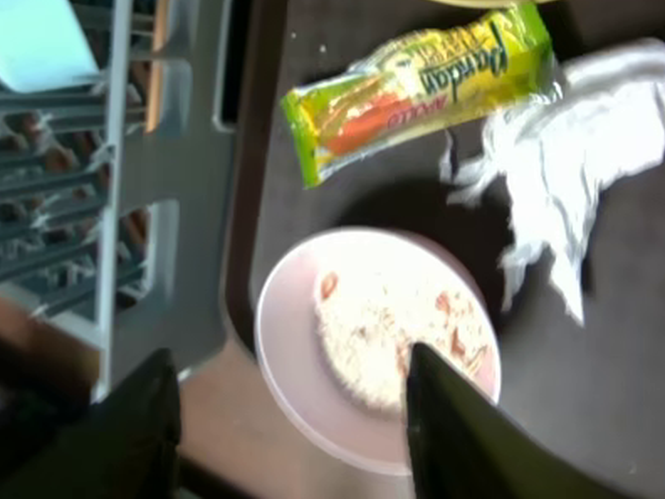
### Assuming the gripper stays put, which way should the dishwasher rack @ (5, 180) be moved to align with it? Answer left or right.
right

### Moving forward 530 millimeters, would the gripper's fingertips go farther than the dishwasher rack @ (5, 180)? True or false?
True

